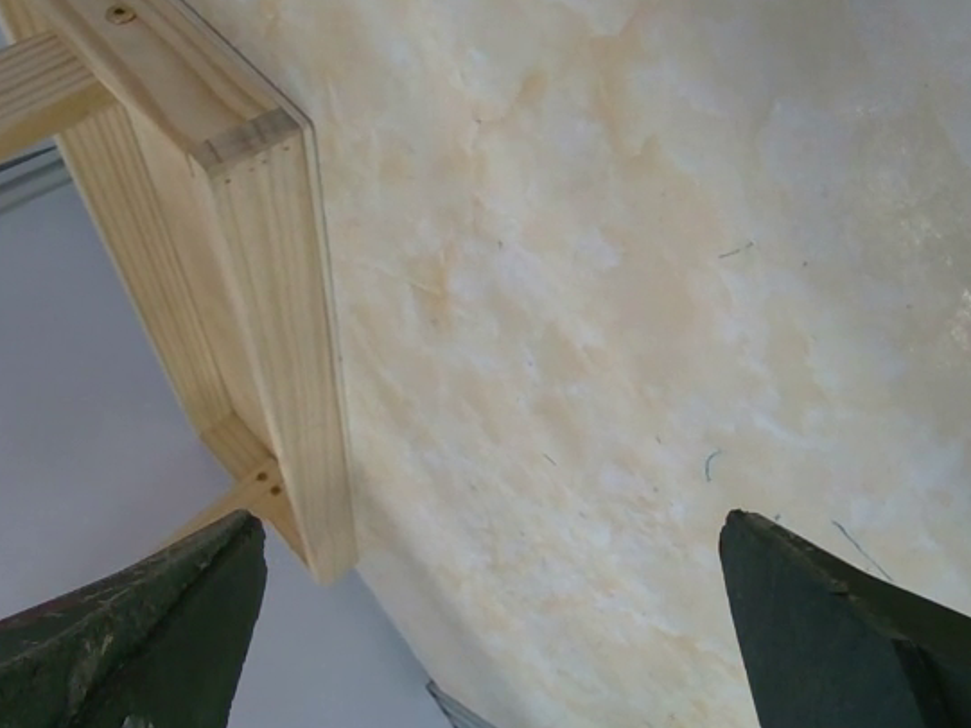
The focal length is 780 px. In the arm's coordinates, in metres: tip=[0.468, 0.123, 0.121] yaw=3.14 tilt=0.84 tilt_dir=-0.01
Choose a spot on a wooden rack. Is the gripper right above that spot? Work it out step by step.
Wooden rack: at (113, 78)
Spot straight below the gripper: (801, 295)
Offset right in the picture: about -0.299 m
Offset up in the picture: about -0.033 m (measured parallel to the ground, though from here the point appears above the landing spot)
Picture right, in the arm's axes = (cos(yaw), sin(yaw)) = (cos(3.14), sin(3.14)) = (-1.000, 0.002)
Picture up, in the arm's axes = (-sin(yaw), cos(yaw)) = (-0.002, -1.000)
Move = offset right * picture right + offset up * picture up = -0.299 * (-1.000, 0.002) + (-0.033) * (-0.002, -1.000) = (0.299, 0.032) m
Goal = tip + move = (0.468, 0.123) + (0.299, 0.032) = (0.767, 0.155) m
Distance to move = sqrt(0.299^2 + 0.032^2) = 0.301 m
Lined up (within 0.02 m)? 0.301 >= 0.02, so no
